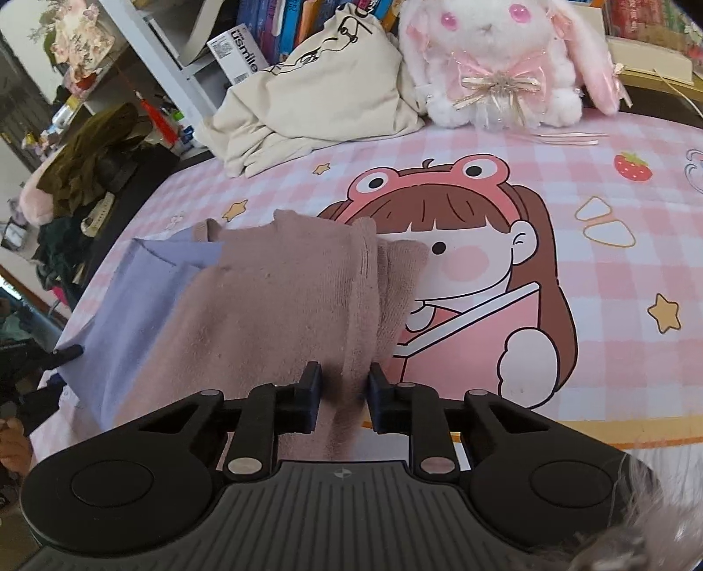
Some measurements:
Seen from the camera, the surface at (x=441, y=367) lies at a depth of 16.4 centimeters.
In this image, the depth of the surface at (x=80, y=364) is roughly 27.2 centimeters.
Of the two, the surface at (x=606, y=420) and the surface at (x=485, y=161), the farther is the surface at (x=485, y=161).
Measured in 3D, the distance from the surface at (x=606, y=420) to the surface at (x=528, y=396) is 4.5 centimeters.
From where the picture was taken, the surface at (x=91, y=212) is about 53.4 centimeters away.
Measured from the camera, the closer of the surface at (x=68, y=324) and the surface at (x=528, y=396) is the surface at (x=528, y=396).
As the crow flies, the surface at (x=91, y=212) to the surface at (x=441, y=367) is 71.9 centimeters.
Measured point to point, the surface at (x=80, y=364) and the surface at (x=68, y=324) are 25.4 centimeters apart.
